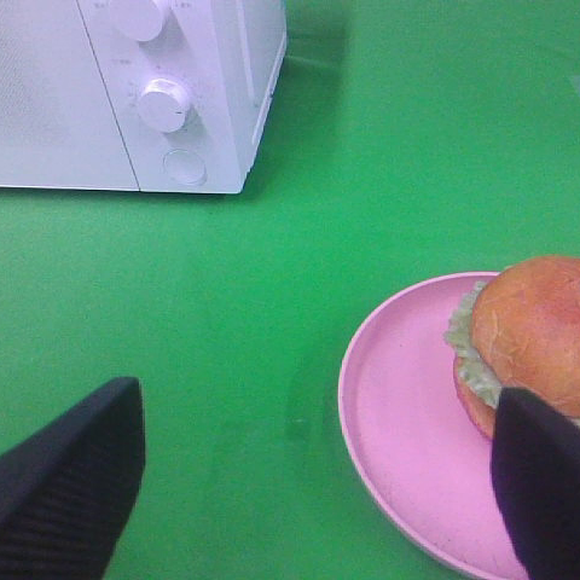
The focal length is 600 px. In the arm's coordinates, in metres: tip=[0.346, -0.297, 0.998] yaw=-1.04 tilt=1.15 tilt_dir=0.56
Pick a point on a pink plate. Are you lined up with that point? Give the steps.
Pink plate: pixel (409, 423)
Spot straight below the gripper: below the picture
Gap right in the picture ≈ 0.049 m
Gap up in the picture ≈ 0.136 m
Picture right, in the arm's axes = (cos(yaw), sin(yaw)) = (cos(-1.04), sin(-1.04)) = (0.506, -0.862)
Picture up, in the arm's axes = (-sin(yaw), cos(yaw)) = (0.862, 0.506)
Move = gap right × picture right + gap up × picture up = 0.049 × (0.506, -0.862) + 0.136 × (0.862, 0.506) = (0.142, 0.027) m
Target = tip + move = (0.346, -0.297) + (0.142, 0.027) = (0.488, -0.270) m
Length of the move = √(0.142² + 0.027²) = 0.145 m
Lined up (within 0.02 m)? 0.145 ≥ 0.02, so no
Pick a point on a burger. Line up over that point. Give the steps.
Burger: pixel (563, 334)
Spot straight below the gripper: below the picture
Gap right in the picture ≈ 0.116 m
Gap up in the picture ≈ 0.125 m
Picture right, in the arm's axes = (cos(yaw), sin(yaw)) = (cos(-1.04), sin(-1.04)) = (0.506, -0.862)
Picture up, in the arm's axes = (-sin(yaw), cos(yaw)) = (0.862, 0.506)
Move = gap right × picture right + gap up × picture up = 0.116 × (0.506, -0.862) + 0.125 × (0.862, 0.506) = (0.166, -0.037) m
Target = tip + move = (0.346, -0.297) + (0.166, -0.037) = (0.512, -0.334) m
Length of the move = √(0.166² + (-0.037)²) = 0.170 m
Lined up before the move (within 0.02 m)? 0.170 ≥ 0.02, so no
